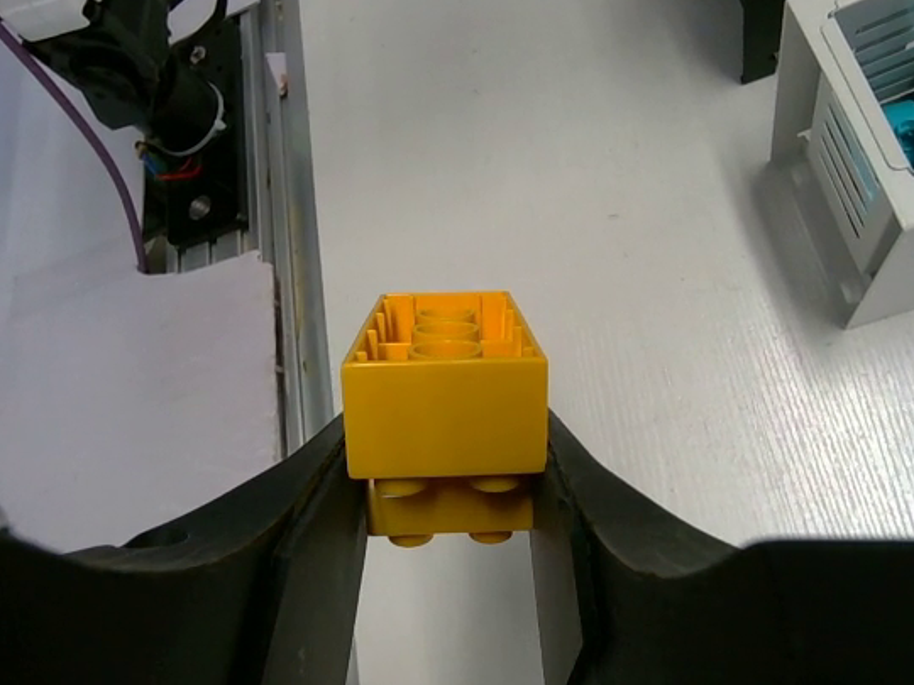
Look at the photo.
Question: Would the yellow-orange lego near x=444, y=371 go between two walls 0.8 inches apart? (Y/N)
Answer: N

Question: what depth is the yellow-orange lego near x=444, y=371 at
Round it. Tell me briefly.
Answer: Roughly 4 inches.

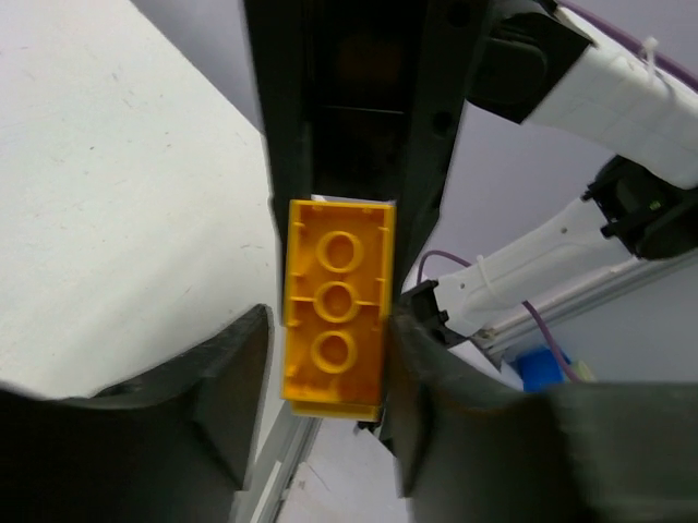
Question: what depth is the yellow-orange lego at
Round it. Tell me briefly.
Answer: Roughly 6 inches.

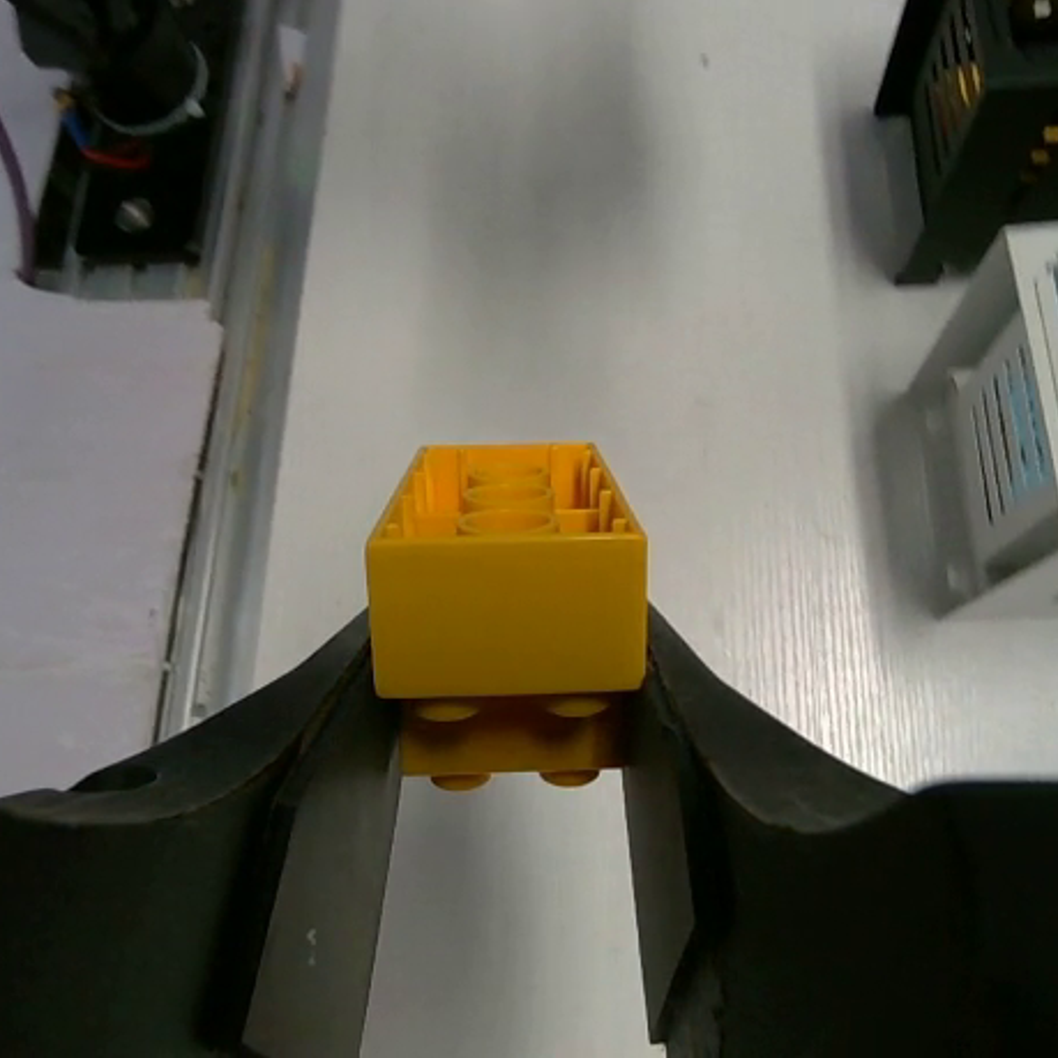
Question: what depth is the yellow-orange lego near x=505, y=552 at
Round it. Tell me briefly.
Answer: Roughly 4 inches.

